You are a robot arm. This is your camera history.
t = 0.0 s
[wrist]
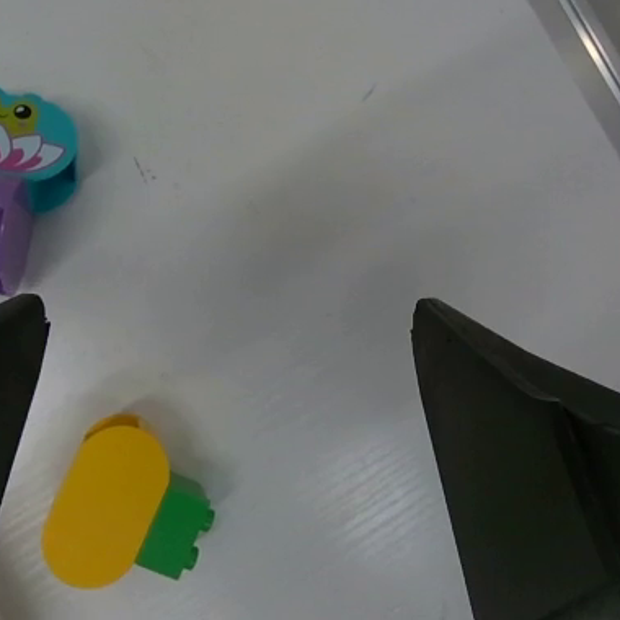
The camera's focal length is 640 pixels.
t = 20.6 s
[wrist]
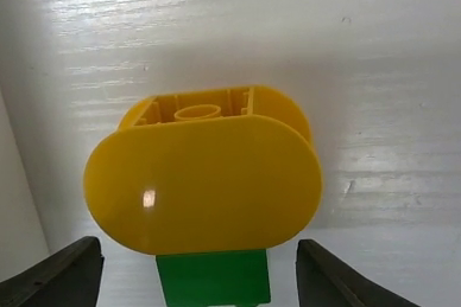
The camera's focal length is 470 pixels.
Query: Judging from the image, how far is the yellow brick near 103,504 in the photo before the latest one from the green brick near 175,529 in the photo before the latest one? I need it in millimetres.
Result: 30 mm.
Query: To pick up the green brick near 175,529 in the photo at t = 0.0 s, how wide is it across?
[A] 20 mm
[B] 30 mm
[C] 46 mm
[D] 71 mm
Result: A
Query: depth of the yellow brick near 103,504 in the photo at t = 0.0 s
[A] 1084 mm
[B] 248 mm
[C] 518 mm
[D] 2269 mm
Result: B
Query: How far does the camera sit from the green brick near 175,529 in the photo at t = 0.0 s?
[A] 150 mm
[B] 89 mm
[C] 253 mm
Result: C
